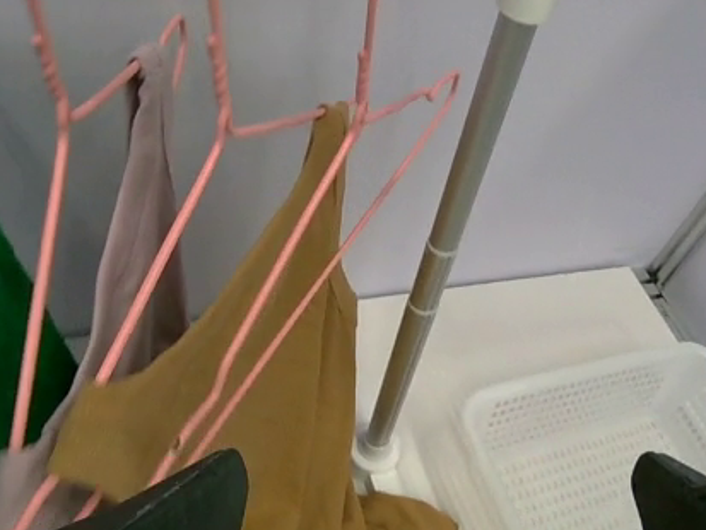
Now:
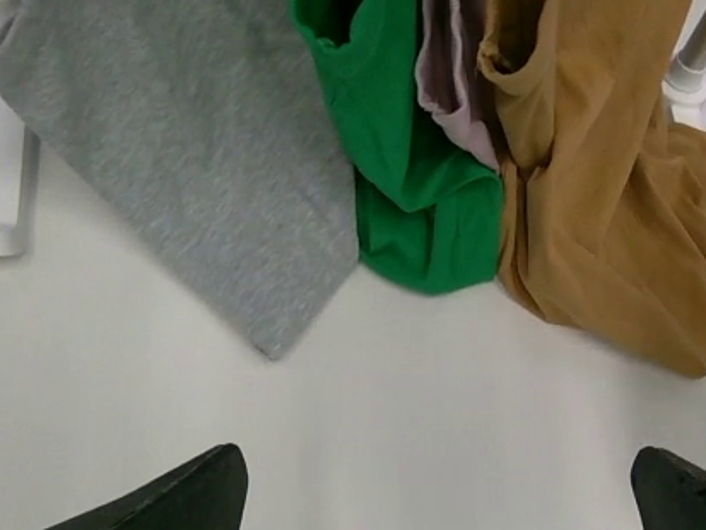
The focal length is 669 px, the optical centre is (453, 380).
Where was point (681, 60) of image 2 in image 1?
[368, 440]
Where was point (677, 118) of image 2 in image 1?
[377, 487]
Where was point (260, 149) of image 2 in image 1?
out of view
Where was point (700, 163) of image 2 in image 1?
out of view
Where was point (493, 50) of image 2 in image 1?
out of view
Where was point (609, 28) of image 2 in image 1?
[285, 478]
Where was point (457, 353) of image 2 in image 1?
out of view
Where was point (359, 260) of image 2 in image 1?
out of view
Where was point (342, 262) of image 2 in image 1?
out of view
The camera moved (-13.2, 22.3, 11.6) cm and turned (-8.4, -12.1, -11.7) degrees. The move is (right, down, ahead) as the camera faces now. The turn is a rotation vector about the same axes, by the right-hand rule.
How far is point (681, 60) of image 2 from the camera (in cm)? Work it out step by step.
In image 1: (368, 440)
Lens distortion: small
Without the rotation = (368, 440) rotated by (8.4, 12.1, 11.7) degrees = (509, 338)
Parallax in y = 338 - 60 = 278 px
Pixels from centre = 338 - 380 = -42 px
Depth = (focal length * move down - pixels from centre * move ahead) / parallax = (669 * 22.3 - (-42) * 11.6) / 278 = (14918.7 - (-487.2)) / 278 = 15405.9 / 278 = 55.4 cm
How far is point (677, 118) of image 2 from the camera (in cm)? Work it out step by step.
In image 1: (377, 487)
Lens distortion: small
Without the rotation = (377, 487) rotated by (8.4, 12.1, 11.7) degrees = (508, 385)
Parallax in y = 385 - 118 = 267 px
Pixels from centre = 385 - 380 = 5 px
Depth = (focal length * move down - pixels from centre * move ahead) / parallax = (669 * 22.3 - 5 * 11.6) / 267 = (14918.7 - 58) / 267 = 14860.7 / 267 = 55.7 cm
